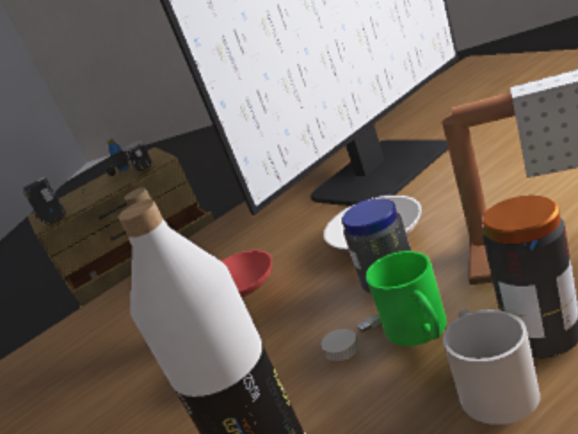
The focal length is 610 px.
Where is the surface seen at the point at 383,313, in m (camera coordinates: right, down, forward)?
(0.105, 0.109, 0.692)

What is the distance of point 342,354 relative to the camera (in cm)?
70.7

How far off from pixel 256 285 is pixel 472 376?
400 millimetres

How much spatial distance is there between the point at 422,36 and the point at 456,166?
1.566 feet

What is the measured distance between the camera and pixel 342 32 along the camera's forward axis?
1.023m

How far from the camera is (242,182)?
0.918 metres

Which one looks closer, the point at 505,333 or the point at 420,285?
the point at 505,333

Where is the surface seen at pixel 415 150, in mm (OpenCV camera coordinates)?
(222, -117, 1136)

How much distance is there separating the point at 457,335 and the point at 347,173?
23.43 inches

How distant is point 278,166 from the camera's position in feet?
3.152

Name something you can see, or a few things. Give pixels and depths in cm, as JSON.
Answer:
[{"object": "mug", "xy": [498, 377], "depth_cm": 53.8}, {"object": "jar", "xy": [372, 233], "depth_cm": 75.4}, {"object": "cap", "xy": [340, 345], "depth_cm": 71.4}]

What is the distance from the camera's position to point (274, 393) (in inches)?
20.59

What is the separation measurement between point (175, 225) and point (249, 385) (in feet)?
7.222

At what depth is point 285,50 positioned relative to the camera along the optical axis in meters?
0.948

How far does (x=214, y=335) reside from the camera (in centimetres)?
46.9

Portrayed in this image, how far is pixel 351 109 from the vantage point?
105.5 cm
